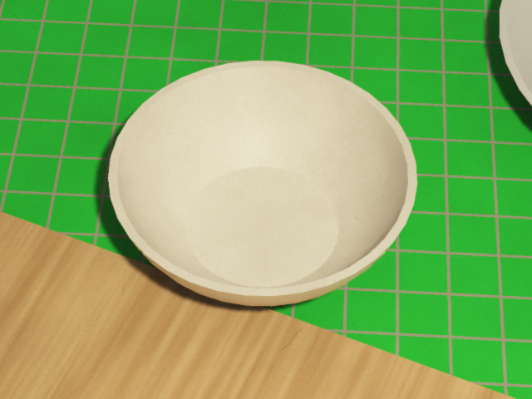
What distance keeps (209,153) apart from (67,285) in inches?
2.79

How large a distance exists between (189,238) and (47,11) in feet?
0.437

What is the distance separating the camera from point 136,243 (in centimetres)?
47.4

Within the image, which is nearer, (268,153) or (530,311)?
(530,311)

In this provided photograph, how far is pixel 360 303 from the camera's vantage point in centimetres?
50.1

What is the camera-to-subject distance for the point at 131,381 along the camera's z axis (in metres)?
0.480

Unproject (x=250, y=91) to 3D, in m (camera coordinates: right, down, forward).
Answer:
(-0.006, -0.039, 0.529)

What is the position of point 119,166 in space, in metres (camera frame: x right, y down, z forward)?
(-0.049, -0.011, 0.495)

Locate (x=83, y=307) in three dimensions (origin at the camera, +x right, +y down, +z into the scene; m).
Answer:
(-0.062, 0.037, 0.498)

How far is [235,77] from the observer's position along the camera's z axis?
0.526m

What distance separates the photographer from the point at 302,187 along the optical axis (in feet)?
1.730

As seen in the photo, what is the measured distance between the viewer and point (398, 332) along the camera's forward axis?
0.494 m

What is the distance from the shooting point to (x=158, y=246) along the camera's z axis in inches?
19.51

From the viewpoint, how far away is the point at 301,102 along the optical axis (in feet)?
1.735

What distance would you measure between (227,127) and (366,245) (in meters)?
0.072

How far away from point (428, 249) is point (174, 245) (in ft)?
0.292

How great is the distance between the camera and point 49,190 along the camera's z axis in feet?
1.743

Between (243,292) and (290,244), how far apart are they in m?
0.053

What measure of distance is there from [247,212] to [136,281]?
0.047 meters
